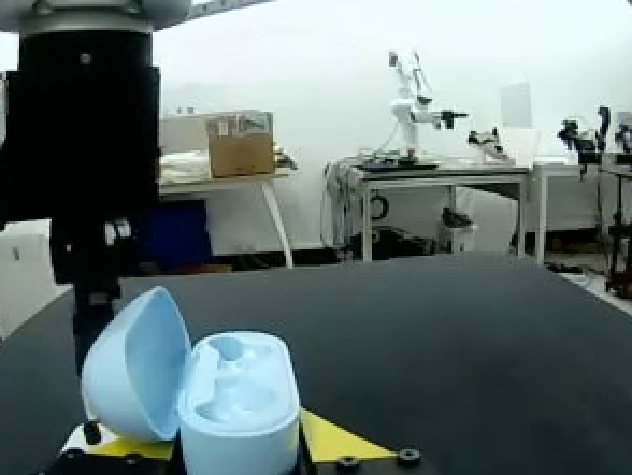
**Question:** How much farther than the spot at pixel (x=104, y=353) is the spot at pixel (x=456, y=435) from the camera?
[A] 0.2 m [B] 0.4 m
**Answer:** A

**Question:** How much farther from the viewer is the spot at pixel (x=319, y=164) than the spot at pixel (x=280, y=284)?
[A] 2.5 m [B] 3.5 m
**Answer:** A

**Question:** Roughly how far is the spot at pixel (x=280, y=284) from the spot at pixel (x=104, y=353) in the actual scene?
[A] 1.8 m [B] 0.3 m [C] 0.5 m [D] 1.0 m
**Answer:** C

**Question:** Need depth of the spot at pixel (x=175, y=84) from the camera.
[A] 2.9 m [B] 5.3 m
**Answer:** A

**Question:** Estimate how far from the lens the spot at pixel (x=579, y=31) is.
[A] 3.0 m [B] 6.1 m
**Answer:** A

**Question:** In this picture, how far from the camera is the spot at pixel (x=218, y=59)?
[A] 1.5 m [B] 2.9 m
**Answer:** B

